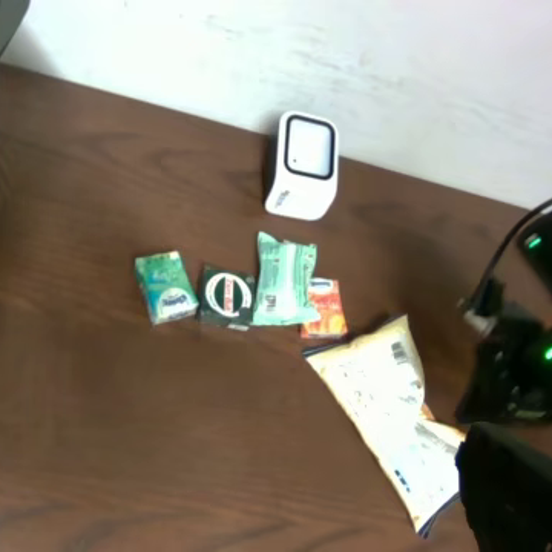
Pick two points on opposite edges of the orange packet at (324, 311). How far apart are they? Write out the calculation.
Real span ≈ 7.1 cm
Opposite edges: (324, 279), (324, 336)
Span in pixels = 336 - 279 = 57 px
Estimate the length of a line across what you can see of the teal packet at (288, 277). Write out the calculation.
Real span ≈ 10.5 cm
Opposite edges: (285, 325), (291, 242)
Span in pixels = sqrt((291 - 285)^2 + (325 - 242)^2) = 83 px
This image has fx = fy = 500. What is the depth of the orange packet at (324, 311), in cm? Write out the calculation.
Depth = focal length * real span / span in pixels = 500 * 7.1 / 57 = 62.3 cm
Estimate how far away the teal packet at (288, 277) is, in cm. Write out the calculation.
Depth = focal length * real span / span in pixels = 500 * 10.5 / 83 = 63.3 cm
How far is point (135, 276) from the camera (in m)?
0.579
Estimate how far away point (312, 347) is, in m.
0.604
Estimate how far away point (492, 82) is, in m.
0.659
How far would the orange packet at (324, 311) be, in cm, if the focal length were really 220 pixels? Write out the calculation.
Depth = focal length * real span / span in pixels = 220 * 7.1 / 57 = 27.4 cm
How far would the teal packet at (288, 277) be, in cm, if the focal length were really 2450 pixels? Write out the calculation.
Depth = focal length * real span / span in pixels = 2450 * 10.5 / 83 = 309.9 cm
